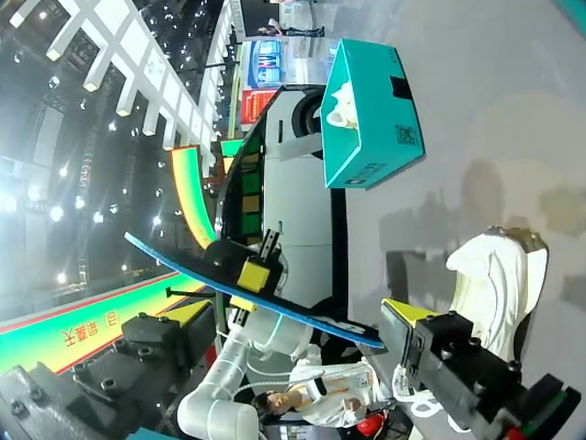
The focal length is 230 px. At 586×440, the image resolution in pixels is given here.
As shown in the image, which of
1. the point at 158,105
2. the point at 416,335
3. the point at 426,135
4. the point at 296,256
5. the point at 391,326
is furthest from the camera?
the point at 158,105

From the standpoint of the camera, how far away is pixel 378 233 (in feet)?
2.17

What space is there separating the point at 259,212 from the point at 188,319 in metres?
2.82

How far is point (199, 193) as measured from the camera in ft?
20.18

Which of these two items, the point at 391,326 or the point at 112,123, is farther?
the point at 112,123

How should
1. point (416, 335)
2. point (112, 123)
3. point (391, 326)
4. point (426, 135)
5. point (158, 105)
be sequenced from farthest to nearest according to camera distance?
1. point (158, 105)
2. point (112, 123)
3. point (426, 135)
4. point (391, 326)
5. point (416, 335)

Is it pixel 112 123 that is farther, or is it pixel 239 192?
pixel 112 123

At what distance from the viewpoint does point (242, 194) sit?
110.26 inches

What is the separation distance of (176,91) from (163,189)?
3.09 m

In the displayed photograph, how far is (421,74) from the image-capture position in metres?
0.35

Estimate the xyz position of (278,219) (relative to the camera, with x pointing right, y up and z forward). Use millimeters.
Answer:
(-164, 8, 2672)

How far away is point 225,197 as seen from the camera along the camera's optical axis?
2.73m

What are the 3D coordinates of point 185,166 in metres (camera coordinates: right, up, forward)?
(-3.087, 1.527, 6.066)

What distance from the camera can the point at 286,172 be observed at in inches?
107.15

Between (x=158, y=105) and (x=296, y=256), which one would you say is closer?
(x=296, y=256)

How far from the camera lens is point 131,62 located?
11.815 feet

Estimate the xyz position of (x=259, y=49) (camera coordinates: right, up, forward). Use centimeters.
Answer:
(-109.3, 534.0, 581.2)

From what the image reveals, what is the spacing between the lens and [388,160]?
1.467 ft

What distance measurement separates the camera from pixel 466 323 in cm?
6.4

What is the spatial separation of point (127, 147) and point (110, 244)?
2.40m

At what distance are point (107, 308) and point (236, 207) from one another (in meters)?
4.39

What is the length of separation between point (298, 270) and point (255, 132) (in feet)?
5.79

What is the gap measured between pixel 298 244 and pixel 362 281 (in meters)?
1.86
